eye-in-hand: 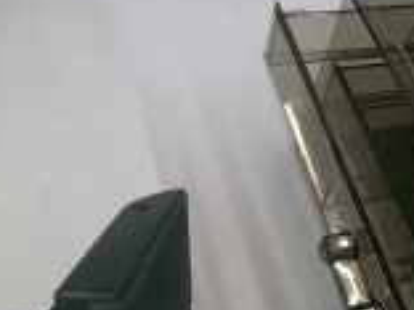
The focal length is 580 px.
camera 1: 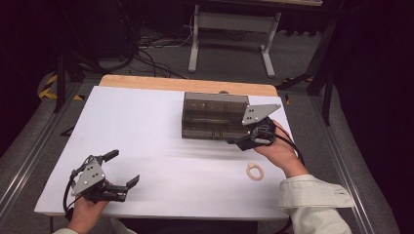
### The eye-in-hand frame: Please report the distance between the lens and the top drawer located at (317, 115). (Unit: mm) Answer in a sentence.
The top drawer located at (317, 115) sits about 216 mm away.

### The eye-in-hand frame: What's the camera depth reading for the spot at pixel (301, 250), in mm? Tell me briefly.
Close to 278 mm.

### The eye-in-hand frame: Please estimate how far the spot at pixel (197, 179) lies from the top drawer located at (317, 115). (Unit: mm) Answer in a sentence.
The distance is about 98 mm.

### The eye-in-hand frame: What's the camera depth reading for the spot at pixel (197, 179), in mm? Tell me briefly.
299 mm.

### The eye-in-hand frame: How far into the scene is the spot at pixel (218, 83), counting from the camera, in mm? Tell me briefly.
Maybe 341 mm.

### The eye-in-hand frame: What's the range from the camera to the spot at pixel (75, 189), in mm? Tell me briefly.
290 mm or so.

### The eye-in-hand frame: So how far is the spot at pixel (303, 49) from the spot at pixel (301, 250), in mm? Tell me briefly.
approx 100 mm

